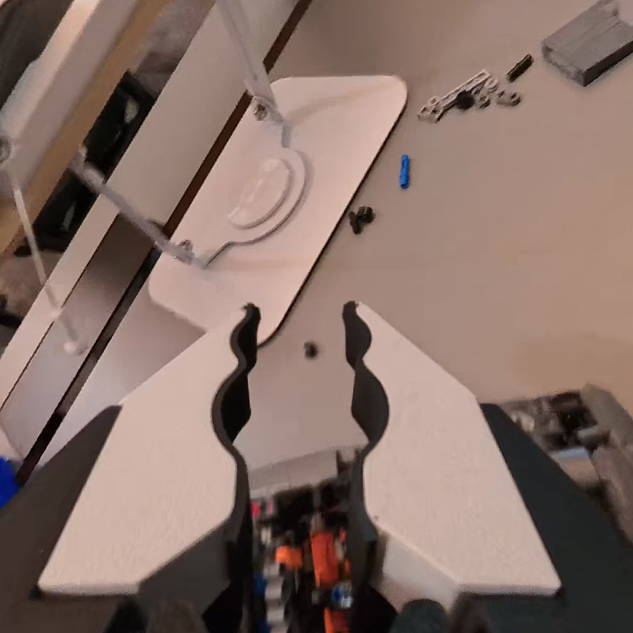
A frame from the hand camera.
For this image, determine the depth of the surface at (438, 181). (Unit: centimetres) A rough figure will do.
31 cm
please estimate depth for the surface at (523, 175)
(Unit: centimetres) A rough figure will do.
28 cm
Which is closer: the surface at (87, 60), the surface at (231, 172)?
the surface at (87, 60)
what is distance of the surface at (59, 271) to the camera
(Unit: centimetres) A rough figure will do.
53 cm
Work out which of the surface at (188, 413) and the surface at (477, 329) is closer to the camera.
the surface at (188, 413)
